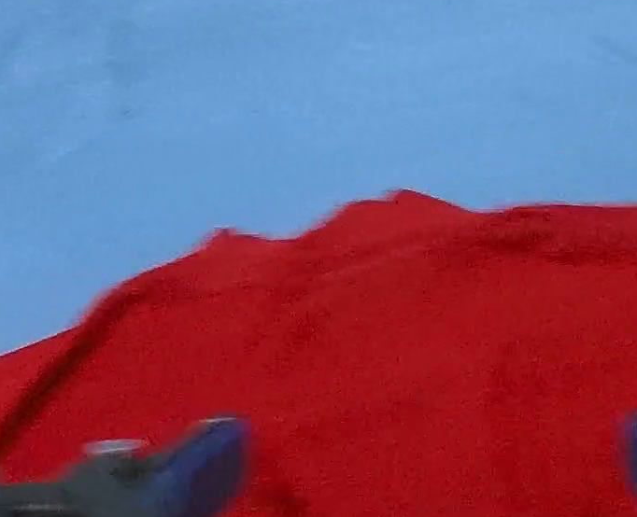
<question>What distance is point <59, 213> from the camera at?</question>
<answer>348 millimeters</answer>
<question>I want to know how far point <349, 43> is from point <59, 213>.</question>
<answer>234 millimeters</answer>
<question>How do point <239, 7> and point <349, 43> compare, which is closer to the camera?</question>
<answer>point <349, 43></answer>
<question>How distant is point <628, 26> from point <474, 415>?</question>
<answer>373 millimeters</answer>
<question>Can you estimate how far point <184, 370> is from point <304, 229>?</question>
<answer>93 millimeters</answer>
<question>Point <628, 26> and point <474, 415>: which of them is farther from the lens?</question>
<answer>point <628, 26></answer>
